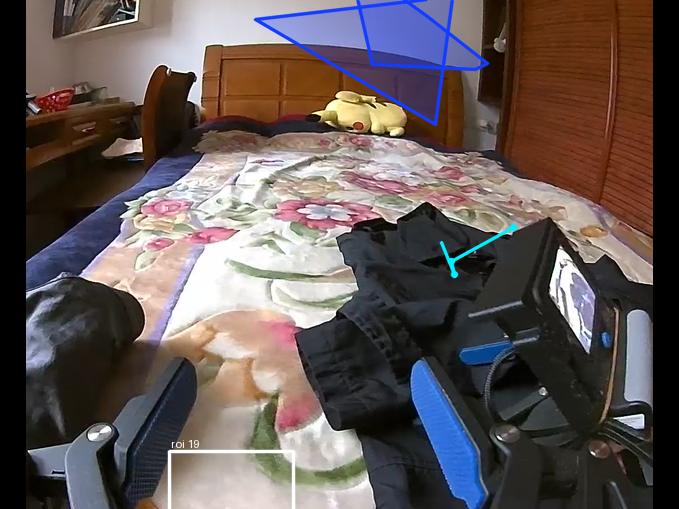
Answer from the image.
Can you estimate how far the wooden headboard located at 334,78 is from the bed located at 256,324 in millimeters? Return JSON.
{"value_mm": 1623}
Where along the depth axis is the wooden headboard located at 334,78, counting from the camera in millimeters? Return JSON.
{"value_mm": 1631}
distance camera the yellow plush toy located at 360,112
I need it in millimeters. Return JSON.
{"value_mm": 1511}
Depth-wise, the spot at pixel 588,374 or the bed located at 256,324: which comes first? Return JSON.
{"value": "spot at pixel 588,374"}
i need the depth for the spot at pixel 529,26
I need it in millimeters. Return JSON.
{"value_mm": 1228}
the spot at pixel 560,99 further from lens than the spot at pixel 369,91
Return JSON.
{"value": false}
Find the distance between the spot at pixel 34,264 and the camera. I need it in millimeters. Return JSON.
{"value_mm": 366}
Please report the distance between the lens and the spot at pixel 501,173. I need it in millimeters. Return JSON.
{"value_mm": 1245}
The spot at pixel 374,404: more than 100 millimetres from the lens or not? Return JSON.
{"value": true}
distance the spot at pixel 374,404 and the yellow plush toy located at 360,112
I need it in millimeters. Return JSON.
{"value_mm": 1492}
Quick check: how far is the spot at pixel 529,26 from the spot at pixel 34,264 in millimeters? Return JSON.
{"value_mm": 1959}
